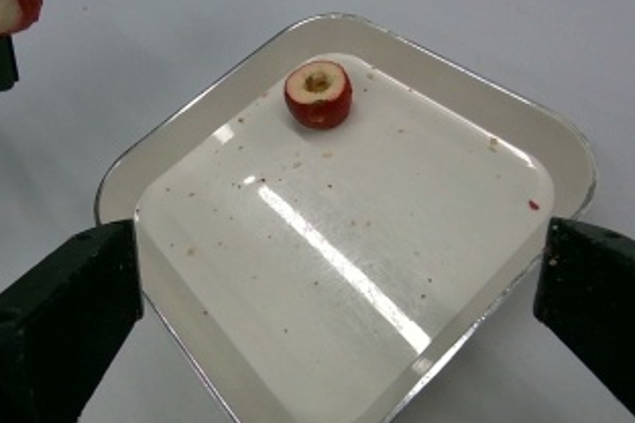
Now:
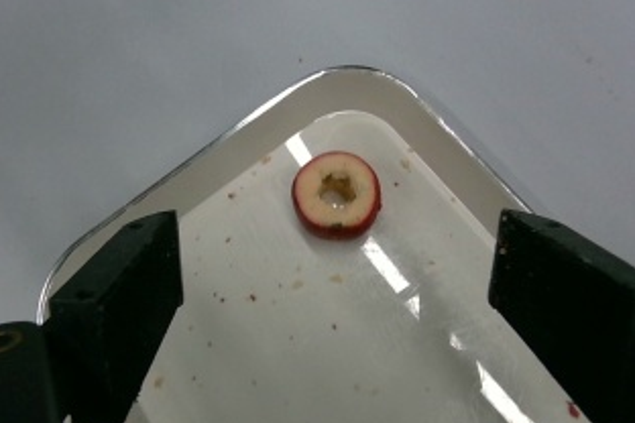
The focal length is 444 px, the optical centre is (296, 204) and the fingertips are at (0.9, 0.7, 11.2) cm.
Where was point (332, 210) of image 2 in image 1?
[314, 93]
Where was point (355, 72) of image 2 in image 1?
[325, 18]
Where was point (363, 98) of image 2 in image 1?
[335, 40]
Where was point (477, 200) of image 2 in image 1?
[428, 85]
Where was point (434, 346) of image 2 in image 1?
[413, 186]
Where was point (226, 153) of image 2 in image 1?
[235, 87]
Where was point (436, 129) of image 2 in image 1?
[391, 42]
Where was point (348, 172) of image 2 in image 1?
[323, 71]
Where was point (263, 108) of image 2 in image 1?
[260, 50]
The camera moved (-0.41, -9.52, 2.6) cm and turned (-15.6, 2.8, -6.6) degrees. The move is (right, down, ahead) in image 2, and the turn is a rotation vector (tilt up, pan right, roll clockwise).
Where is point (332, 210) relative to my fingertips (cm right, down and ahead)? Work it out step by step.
In image 1: (314, 93)
Lens distortion: small
Corrected for the turn = (314, 93) rotated by (15.6, -2.8, 6.6) degrees = (315, -46)
Parallax in y = -46 - 210 = -256 px
Pixels from centre = -46 - 204 = -250 px
Depth = (focal length · move down - pixels from centre · move ahead) / parallax = (444 · (-9.52) - (-250) · 2.6) / (-256) = (-4226.88 - (-650)) / (-256) = -3576.88 / (-256) = 14.0 cm
Right of the camera = (x - centre x) · depth / focal length = (332 - 296) · 14.0 / 444 = 1.1 cm
Down from the camera = (y - centre y) · depth / focal length = (210 - 204) · 14.0 / 444 = 0.2 cm
Offset = (right, down, depth) - fingertips = (1.1, 0.2, 14.0) - (0.9, 0.7, 11.2) = (0.2, -0.5, 2.8) cm
Between the fingers? no
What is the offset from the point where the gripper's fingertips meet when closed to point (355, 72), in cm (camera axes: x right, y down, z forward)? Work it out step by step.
In image 1: (325, 18)
Lens distortion: small
Corrected for the turn = (325, 18) rotated by (15.6, -2.8, 6.6) degrees = (339, -141)
Parallax in y = -141 - 72 = -213 px
Pixels from centre = -141 - 204 = -345 px
Depth = (focal length · move down - pixels from centre · move ahead) / parallax = (444 · (-9.52) - (-345) · 2.6) / (-213) = (-4226.88 - (-897)) / (-213) = -3329.88 / (-213) = 15.6 cm
Right of the camera = (x - centre x) · depth / focal length = (355 - 296) · 15.6 / 444 = 2.1 cm
Down from the camera = (y - centre y) · depth / focal length = (72 - 204) · 15.6 / 444 = -4.6 cm
Offset = (right, down, depth) - fingertips = (2.1, -4.6, 15.6) - (0.9, 0.7, 11.2) = (1.2, -5.3, 4.4) cm
Between the fingers? no
